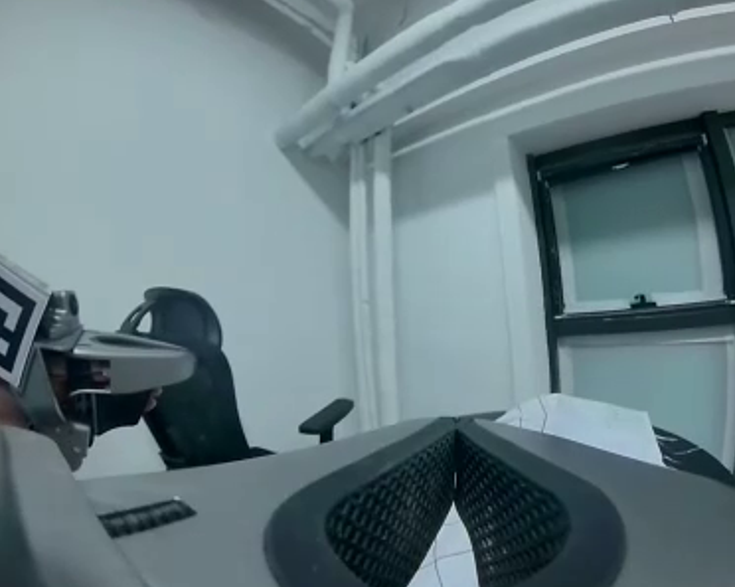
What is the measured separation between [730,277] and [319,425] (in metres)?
1.62

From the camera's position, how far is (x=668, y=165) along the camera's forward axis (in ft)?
2.62

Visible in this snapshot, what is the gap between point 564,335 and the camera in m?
1.19

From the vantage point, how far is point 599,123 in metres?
0.88

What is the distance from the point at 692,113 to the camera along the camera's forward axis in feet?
2.04

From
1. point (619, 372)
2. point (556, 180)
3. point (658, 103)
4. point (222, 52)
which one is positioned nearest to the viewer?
point (658, 103)

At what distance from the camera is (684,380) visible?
2.650ft

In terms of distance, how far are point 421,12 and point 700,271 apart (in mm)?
2036

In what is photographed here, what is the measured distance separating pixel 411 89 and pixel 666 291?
56.99 inches

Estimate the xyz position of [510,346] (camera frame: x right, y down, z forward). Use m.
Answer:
(0.579, 0.235, 1.132)

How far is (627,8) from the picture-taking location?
451 millimetres

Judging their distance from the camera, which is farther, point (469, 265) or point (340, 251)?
point (340, 251)

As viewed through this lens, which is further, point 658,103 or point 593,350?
point 593,350

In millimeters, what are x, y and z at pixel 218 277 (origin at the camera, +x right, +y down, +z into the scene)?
(-681, -62, 1372)

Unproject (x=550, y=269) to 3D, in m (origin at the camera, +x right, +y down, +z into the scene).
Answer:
(0.849, -0.101, 1.217)

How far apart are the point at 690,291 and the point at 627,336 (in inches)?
14.07

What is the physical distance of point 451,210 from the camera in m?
1.34

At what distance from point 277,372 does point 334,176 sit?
1174 mm

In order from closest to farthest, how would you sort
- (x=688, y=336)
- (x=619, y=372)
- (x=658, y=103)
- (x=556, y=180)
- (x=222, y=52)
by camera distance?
(x=658, y=103), (x=688, y=336), (x=619, y=372), (x=556, y=180), (x=222, y=52)

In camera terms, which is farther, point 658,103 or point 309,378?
point 309,378

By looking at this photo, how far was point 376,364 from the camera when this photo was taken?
4.716ft

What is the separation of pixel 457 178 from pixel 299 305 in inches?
40.88

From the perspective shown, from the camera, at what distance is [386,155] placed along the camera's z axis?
1428mm
